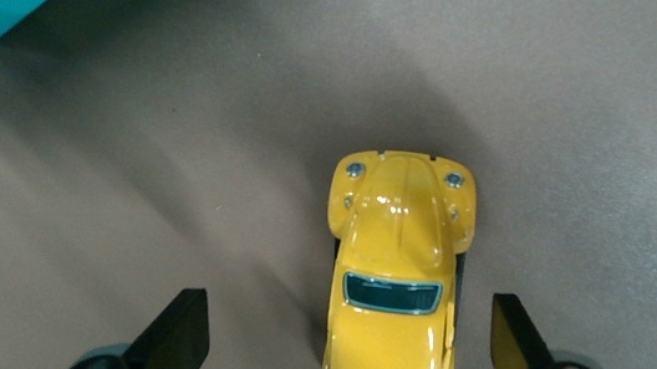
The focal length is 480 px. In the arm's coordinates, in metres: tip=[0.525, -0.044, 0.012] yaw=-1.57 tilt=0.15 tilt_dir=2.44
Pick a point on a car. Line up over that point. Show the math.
Car: at (396, 301)
Going straight down, the gripper lands at: (350, 320)
Error right in the image ~ 0.016 m
Error up in the image ~ 0.015 m
Image right, in the arm's axes = (cos(yaw), sin(yaw)) = (cos(-1.57), sin(-1.57)) = (0.001, -1.000)
Image up, in the arm's axes = (-sin(yaw), cos(yaw)) = (1.000, 0.001)
Move = error right * image right + error up * image up = 0.016 * (0.001, -1.000) + 0.015 * (1.000, 0.001) = (0.015, -0.016) m
New position = tip + move = (0.525, -0.044) + (0.015, -0.016) = (0.540, -0.060) m
Distance to move = sqrt(0.015**2 + (-0.016)**2) = 0.022 m
Lined up before the move (within 0.02 m)? 0.022 >= 0.02, so no
